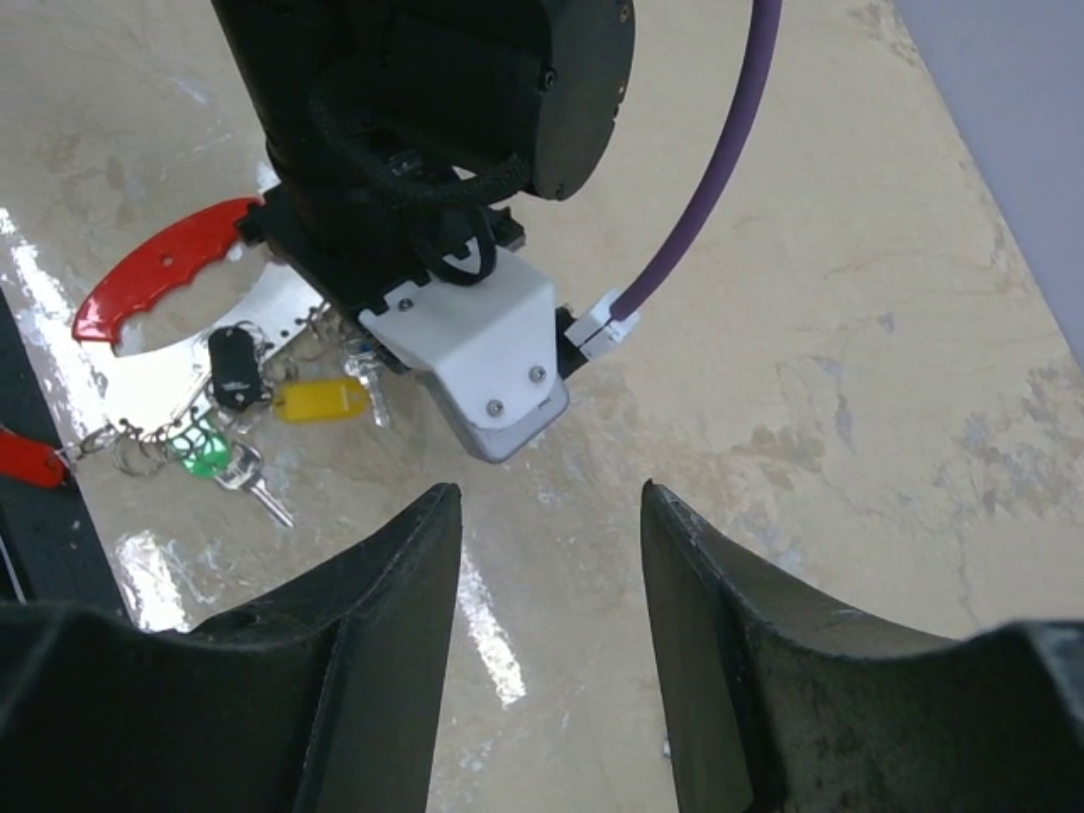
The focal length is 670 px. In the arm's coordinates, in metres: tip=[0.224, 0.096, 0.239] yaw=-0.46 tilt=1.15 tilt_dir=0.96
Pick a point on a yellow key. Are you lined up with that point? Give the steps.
Yellow key: at (332, 398)
Going straight down, the gripper lands at: (418, 548)
Offset right in the picture ≈ -0.050 m
Offset up in the picture ≈ 0.079 m
Picture right, in the arm's axes = (cos(yaw), sin(yaw)) = (cos(-0.46), sin(-0.46)) = (0.896, -0.444)
Picture up, in the arm's axes = (-sin(yaw), cos(yaw)) = (0.444, 0.896)
Move = offset right × picture right + offset up × picture up = -0.050 × (0.896, -0.444) + 0.079 × (0.444, 0.896) = (-0.010, 0.093) m
New position = tip + move = (0.224, 0.096) + (-0.010, 0.093) = (0.214, 0.189) m
Distance to move = √((-0.010)² + 0.093²) = 0.094 m
Lined up (within 0.02 m)? 0.094 ≥ 0.02, so no
